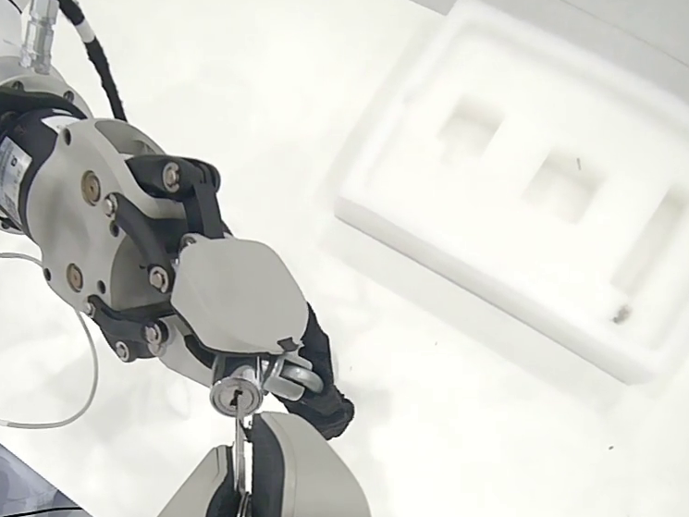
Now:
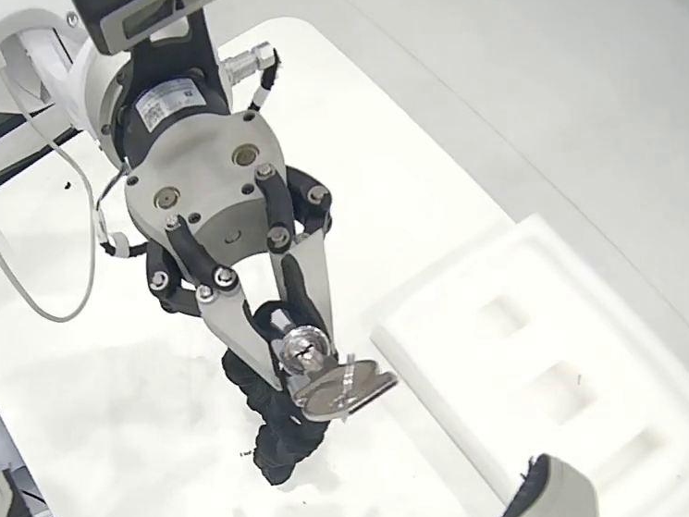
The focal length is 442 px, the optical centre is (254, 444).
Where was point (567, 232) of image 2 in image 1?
[503, 5]
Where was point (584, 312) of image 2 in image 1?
[558, 83]
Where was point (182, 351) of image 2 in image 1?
hidden
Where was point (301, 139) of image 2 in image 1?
[173, 26]
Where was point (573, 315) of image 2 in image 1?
[548, 92]
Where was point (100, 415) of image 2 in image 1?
[103, 414]
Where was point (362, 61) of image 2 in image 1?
out of view
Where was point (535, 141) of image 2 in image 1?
out of view
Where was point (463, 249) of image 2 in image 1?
[398, 69]
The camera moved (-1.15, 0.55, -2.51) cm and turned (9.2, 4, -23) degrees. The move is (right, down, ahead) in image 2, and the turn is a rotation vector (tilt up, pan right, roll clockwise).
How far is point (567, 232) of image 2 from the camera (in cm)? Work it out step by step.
Same point in image 1: (503, 5)
Lens distortion: too large to triangulate
Estimated depth ≈ 110.2 cm
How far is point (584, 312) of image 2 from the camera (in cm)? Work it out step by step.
Same point in image 1: (558, 83)
Lens distortion: too large to triangulate
Estimated depth ≈ 41.2 cm
